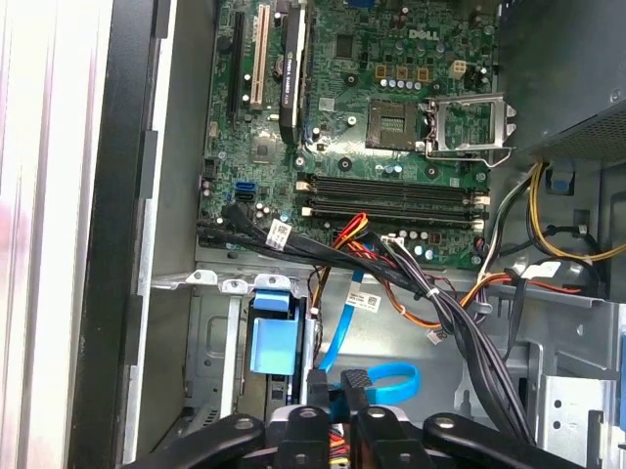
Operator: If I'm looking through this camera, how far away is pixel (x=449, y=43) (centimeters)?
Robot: 33.6 cm
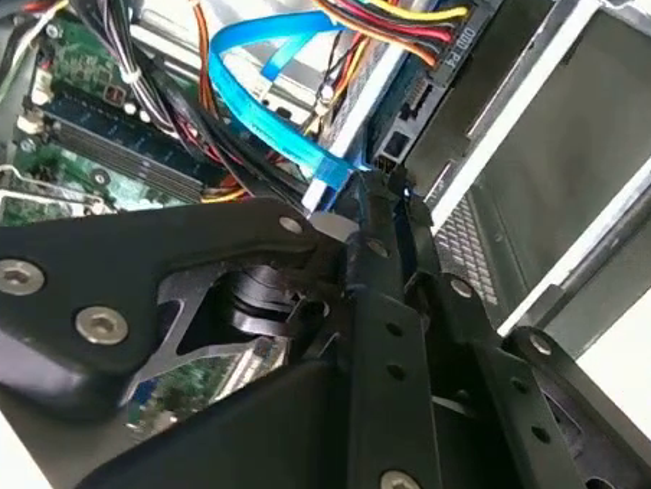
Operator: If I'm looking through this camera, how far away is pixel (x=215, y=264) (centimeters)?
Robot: 9.5 cm
